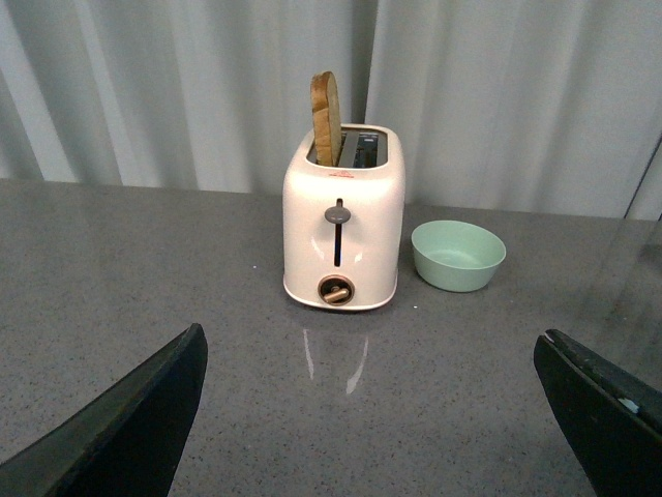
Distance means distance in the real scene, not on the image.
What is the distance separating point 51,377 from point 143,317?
0.104 m

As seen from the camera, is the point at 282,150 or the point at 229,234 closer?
the point at 229,234

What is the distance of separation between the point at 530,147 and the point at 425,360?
442 millimetres

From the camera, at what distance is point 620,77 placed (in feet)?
1.962

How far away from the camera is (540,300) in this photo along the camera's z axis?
0.513 meters

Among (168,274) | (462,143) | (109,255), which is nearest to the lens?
(168,274)

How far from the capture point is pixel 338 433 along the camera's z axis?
13.70 inches

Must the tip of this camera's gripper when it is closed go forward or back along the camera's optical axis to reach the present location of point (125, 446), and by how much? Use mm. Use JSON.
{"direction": "back", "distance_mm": 34}

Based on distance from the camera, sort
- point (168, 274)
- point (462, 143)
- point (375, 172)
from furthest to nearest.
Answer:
point (462, 143)
point (168, 274)
point (375, 172)

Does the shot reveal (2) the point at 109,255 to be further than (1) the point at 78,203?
No

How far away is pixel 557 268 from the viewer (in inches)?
22.77

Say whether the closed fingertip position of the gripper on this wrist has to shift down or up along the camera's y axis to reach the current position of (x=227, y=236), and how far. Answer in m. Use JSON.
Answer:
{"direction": "up", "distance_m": 0.049}

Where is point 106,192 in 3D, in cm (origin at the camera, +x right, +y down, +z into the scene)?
(-42.0, -11.7, 76.7)

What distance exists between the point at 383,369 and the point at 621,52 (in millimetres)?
565

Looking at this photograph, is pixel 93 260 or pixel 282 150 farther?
pixel 282 150

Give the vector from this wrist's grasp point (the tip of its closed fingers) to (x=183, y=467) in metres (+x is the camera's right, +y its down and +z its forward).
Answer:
(-0.124, 0.145, 0.218)

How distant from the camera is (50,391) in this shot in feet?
1.240

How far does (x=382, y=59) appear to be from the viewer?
601 millimetres

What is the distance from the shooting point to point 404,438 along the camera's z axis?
34.5cm

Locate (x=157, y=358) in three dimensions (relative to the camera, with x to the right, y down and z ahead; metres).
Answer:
(-0.035, 0.021, 0.084)

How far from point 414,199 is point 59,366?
58.3 centimetres

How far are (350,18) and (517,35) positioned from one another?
0.240 m

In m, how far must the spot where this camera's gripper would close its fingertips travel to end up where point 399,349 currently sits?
0.348

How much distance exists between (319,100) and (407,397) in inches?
12.10

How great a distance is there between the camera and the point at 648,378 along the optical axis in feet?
1.339

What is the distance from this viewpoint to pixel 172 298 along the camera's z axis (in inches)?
19.57

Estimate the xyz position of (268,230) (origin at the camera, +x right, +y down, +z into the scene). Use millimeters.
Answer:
(-98, -38, 651)
